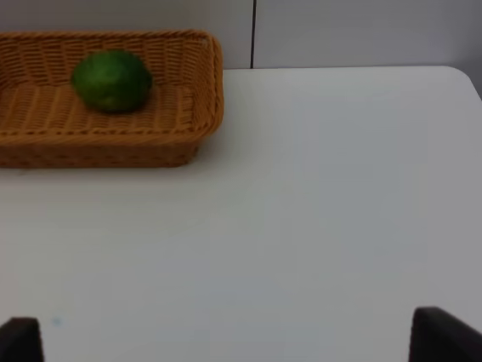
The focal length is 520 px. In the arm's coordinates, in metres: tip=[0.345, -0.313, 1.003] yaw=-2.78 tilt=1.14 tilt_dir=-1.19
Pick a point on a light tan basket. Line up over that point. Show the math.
Light tan basket: pixel (75, 146)
Where the gripper would land: below the picture
Error right in the picture ≈ -0.128 m
Error up in the picture ≈ 0.323 m
Picture right, in the arm's axes = (cos(yaw), sin(yaw)) = (cos(-2.78), sin(-2.78)) = (-0.935, -0.354)
Picture up, in the arm's axes = (-sin(yaw), cos(yaw)) = (0.354, -0.935)
Move = error right · picture right + error up · picture up = -0.128 · (-0.935, -0.354) + 0.323 · (0.354, -0.935) = (0.234, -0.257) m
Target = tip + move = (0.345, -0.313) + (0.234, -0.257) = (0.579, -0.570) m
Length of the move = √(0.234² + (-0.257)²) = 0.348 m
Lined up before the move (within 0.02 m)? 0.348 ≥ 0.02, so no
